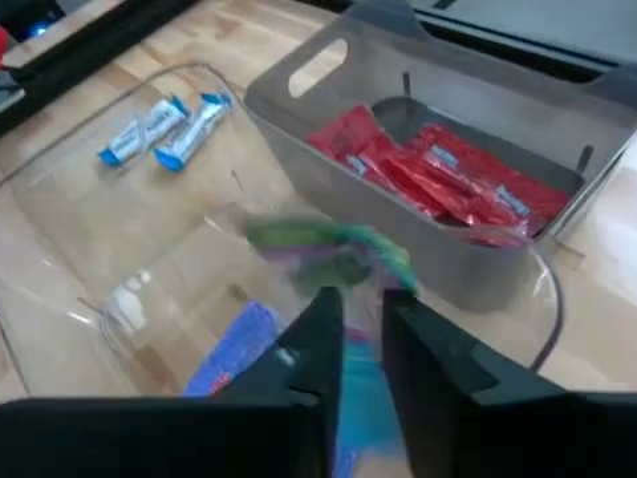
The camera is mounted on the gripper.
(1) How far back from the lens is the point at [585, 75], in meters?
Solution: It's 0.301 meters away.
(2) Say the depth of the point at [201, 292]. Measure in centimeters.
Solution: Looks like 29.2 centimeters.
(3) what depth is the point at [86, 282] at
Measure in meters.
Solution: Depth: 0.322 meters.
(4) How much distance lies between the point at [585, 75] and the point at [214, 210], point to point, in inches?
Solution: It's about 11.4 inches.
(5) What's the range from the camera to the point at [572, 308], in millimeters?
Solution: Around 228 millimeters.
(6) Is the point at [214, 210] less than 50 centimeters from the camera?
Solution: yes
